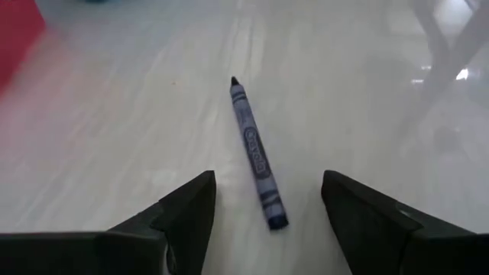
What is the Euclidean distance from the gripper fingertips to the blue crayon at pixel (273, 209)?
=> 1.2 centimetres
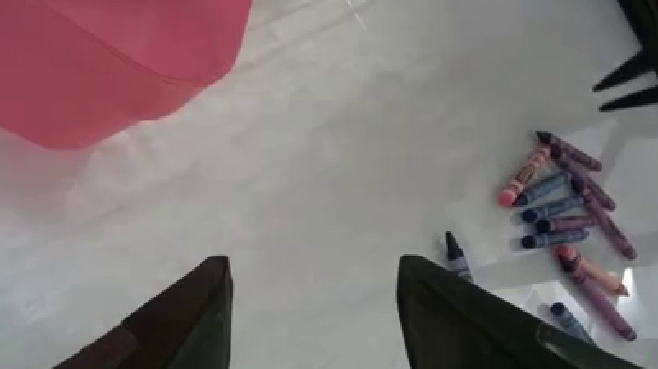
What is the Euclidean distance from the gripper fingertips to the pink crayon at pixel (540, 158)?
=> 31.4 centimetres
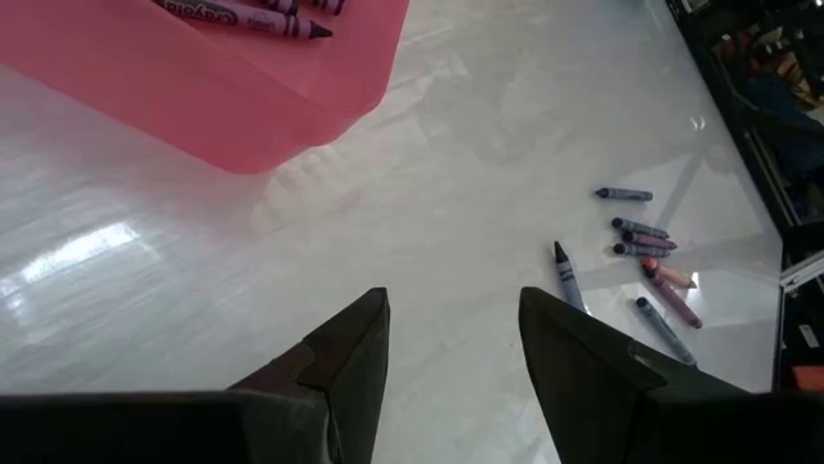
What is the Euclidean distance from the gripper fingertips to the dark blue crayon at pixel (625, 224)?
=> 26.7 centimetres
